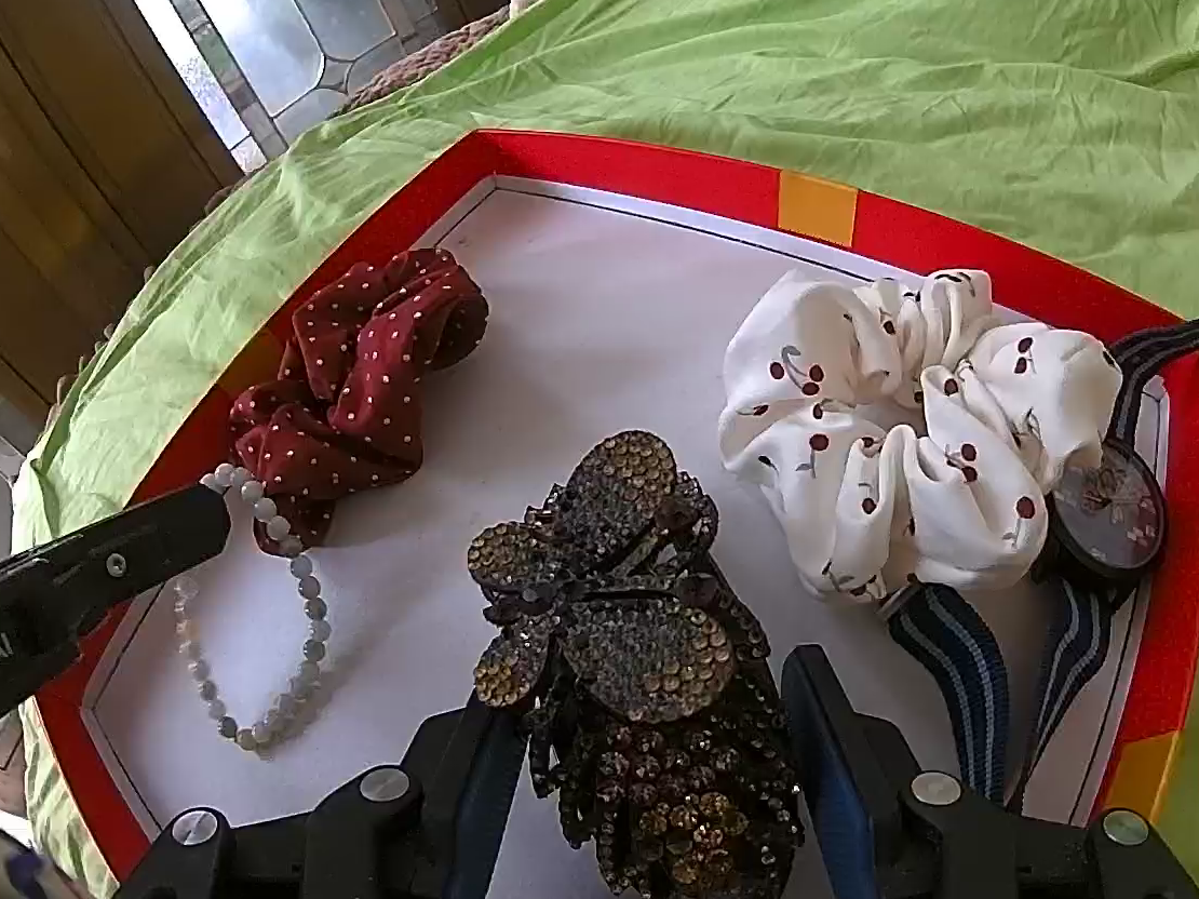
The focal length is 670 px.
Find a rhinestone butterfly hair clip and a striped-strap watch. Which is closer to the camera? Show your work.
Rhinestone butterfly hair clip: pixel (624, 606), depth ≈ 9.5 cm
Striped-strap watch: pixel (1110, 509), depth ≈ 12.8 cm
Depths: 9.5 < 12.8
Answer: rhinestone butterfly hair clip
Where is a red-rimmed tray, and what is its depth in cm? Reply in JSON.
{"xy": [624, 158], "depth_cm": 20.6}
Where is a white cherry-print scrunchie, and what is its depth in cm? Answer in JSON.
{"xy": [894, 433], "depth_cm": 11.8}
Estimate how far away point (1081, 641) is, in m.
0.114
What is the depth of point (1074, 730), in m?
0.114
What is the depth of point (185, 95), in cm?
53.5
